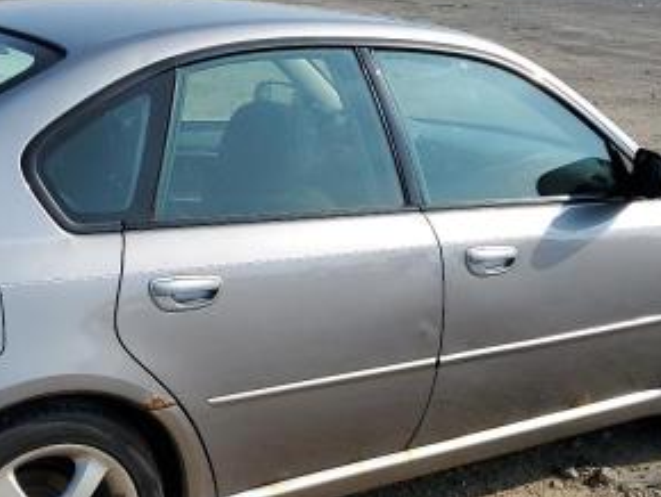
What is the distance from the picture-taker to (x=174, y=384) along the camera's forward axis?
2.95 m

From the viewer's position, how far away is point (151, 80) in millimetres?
3089

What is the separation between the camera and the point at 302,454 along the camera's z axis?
3.35 meters

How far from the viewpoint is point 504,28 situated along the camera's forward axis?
26.7 meters

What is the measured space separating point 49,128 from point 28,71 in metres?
0.23

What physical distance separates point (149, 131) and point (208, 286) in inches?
16.5

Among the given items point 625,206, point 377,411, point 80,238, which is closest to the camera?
point 80,238

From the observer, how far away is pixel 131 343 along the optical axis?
2.85 m

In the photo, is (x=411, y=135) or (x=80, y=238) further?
(x=411, y=135)

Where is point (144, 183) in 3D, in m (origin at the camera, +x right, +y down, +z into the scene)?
(-0.45, -0.16, 2.99)

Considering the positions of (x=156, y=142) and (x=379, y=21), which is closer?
(x=156, y=142)

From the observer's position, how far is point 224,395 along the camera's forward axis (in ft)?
10.1

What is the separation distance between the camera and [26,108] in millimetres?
2879

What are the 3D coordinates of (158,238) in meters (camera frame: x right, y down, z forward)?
(-0.42, -0.03, 2.96)

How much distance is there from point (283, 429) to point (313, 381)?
0.49 feet

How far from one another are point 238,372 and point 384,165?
2.66 ft

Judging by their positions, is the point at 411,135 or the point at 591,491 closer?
the point at 411,135

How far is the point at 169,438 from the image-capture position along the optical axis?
303cm

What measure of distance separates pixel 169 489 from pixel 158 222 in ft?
2.35

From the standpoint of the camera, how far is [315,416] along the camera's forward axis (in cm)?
332

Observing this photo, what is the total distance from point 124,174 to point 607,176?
1.83 metres

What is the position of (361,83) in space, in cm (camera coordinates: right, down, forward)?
(8, -47, 359)

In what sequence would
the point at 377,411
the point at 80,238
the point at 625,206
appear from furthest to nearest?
the point at 625,206 > the point at 377,411 > the point at 80,238
